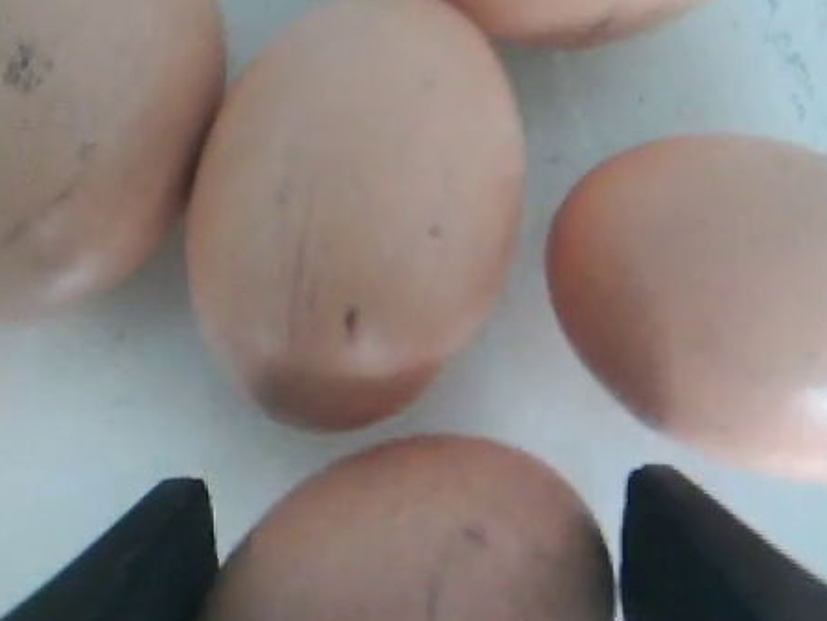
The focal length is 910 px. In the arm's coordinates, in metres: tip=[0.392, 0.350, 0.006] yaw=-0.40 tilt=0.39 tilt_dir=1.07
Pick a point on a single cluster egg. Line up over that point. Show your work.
Single cluster egg: at (409, 620)
Spot straight below the gripper: (418, 541)
Gap right in the picture ≈ -0.003 m
Gap up in the picture ≈ -0.001 m
Picture right, in the arm's axes = (cos(yaw), sin(yaw)) = (cos(-0.40), sin(-0.40)) = (0.921, -0.389)
Picture up, in the arm's axes = (-sin(yaw), cos(yaw)) = (0.389, 0.921)
Move = gap right * picture right + gap up * picture up = -0.003 * (0.921, -0.389) + (-0.001) * (0.389, 0.921) = (-0.003, 0.000) m
Goal = tip + move = (0.392, 0.350) + (-0.003, 0.000) = (0.389, 0.350) m
Length of the move = sqrt((-0.003)^2 + 0.000^2) = 0.003 m
Lined up to begin with (within 0.02 m)? 0.003 < 0.02, so yes
